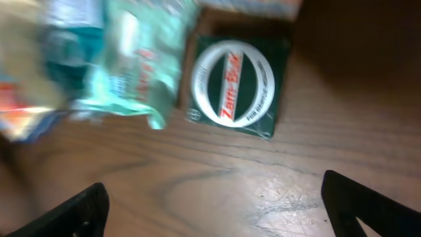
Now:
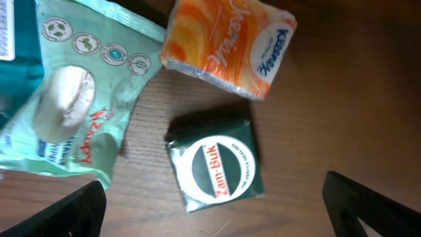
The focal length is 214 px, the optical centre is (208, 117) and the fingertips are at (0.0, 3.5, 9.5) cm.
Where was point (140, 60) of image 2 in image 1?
[175, 1]
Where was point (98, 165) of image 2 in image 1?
[152, 105]
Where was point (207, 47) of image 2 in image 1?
out of view
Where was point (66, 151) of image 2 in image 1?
[126, 87]
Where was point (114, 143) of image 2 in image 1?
[168, 91]
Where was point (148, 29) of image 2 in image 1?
out of view
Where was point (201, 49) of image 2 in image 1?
out of view
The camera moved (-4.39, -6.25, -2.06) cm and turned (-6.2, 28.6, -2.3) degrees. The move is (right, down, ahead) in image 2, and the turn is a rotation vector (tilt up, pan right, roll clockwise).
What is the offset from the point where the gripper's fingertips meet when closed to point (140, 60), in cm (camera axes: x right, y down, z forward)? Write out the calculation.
Same point in image 1: (175, 1)
Lens distortion: small
With the camera's turn undone = (175, 1) rotated by (6.2, -28.6, 2.3) degrees = (43, -70)
Disparity in y = -70 - 60 = -130 px
Pixels from centre = -70 - 117 = -187 px
Depth = (focal length · move down - pixels from centre · move ahead) / disparity = (214 · (-6.25) - (-187) · (-2.06)) / (-130) = (-1337.5 - 385.22) / (-130) = -1722.72 / (-130) = 13.3 cm
Right of the camera = (x - centre x) · depth / focal length = (140 - 208) · 13.3 / 214 = -4.2 cm
Down from the camera = (y - centre y) · depth / focal length = (60 - 117) · 13.3 / 214 = -3.5 cm
Offset = (right, down, depth) - fingertips = (-4.2, -3.5, 13.3) - (0.0, 3.5, 9.5) = (-4.2, -7.0, 3.8) cm
If I closed now, would that point be between the fingertips? no
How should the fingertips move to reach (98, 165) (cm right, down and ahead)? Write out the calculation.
Same point in image 1: (152, 105)
Lens distortion: small
With the camera's turn undone = (152, 105) rotated by (6.2, -28.6, 2.3) degrees = (6, 67)
Disparity in y = 67 - 165 = -98 px
Pixels from centre = 67 - 117 = -50 px
Depth = (focal length · move down - pixels from centre · move ahead) / disparity = (214 · (-6.25) - (-50) · (-2.06)) / (-98) = (-1337.5 - 103) / (-98) = -1440.5 / (-98) = 14.7 cm
Right of the camera = (x - centre x) · depth / focal length = (98 - 208) · 14.7 / 214 = -7.6 cm
Down from the camera = (y - centre y) · depth / focal length = (165 - 117) · 14.7 / 214 = 3.3 cm
Offset = (right, down, depth) - fingertips = (-7.6, 3.3, 14.7) - (0.0, 3.5, 9.5) = (-7.6, -0.2, 5.2) cm
If I closed now, would that point be between the fingertips? no
